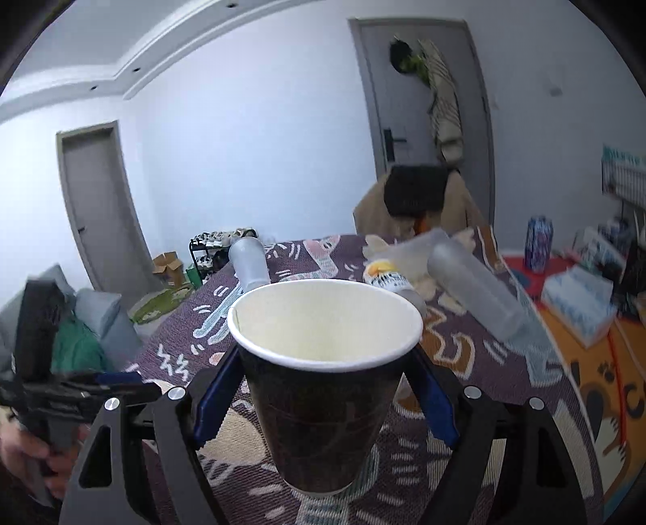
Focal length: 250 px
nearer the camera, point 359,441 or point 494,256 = point 359,441
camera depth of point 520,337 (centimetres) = 26.0
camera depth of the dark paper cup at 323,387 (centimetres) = 7.5
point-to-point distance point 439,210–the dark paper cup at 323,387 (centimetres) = 95.9
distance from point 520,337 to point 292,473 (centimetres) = 33.2
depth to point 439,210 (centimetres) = 86.8
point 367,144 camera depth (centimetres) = 152.9
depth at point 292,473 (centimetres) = 10.9
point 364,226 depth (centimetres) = 111.8
